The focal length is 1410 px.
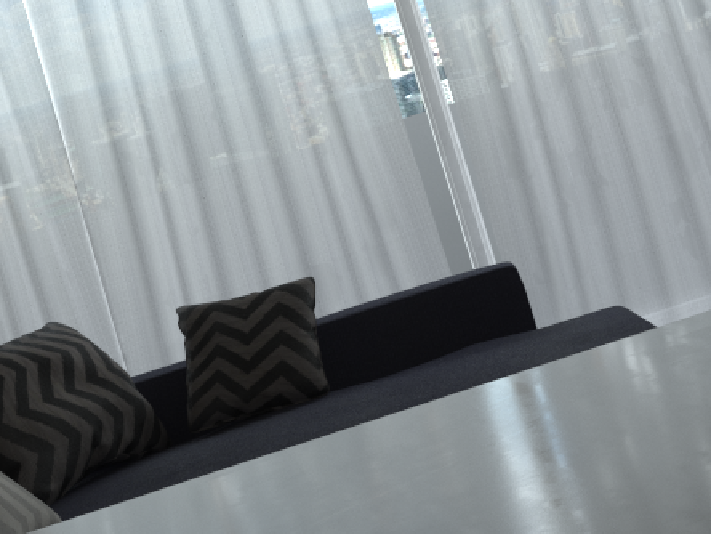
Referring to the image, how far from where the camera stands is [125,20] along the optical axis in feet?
15.9

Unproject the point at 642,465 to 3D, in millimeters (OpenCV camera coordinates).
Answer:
(88, 60, 440)

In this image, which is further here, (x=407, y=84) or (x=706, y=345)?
(x=407, y=84)

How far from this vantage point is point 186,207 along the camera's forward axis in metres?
4.92

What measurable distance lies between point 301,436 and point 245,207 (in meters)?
1.48

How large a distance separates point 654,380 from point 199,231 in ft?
14.4

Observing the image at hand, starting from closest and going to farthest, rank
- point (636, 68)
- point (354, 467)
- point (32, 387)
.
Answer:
point (354, 467)
point (32, 387)
point (636, 68)

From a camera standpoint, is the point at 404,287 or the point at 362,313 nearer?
the point at 362,313

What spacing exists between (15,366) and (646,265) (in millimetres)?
2075

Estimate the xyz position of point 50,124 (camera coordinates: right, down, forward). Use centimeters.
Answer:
(-102, -48, 487)

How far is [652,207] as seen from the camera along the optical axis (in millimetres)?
4793

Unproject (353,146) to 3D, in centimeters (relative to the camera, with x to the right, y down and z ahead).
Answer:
(-1, -40, 481)

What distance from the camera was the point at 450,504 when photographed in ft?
1.56

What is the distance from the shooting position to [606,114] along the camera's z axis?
478 cm

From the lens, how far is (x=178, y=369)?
4266 millimetres

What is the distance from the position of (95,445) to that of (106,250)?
1.10m

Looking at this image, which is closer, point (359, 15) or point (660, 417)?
point (660, 417)

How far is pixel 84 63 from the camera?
4.90 meters

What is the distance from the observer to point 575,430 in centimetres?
52

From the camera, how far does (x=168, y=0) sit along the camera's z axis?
4848 millimetres

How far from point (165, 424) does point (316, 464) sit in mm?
3703

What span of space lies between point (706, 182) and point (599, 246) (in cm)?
44

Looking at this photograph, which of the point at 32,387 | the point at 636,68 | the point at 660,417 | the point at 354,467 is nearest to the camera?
the point at 660,417
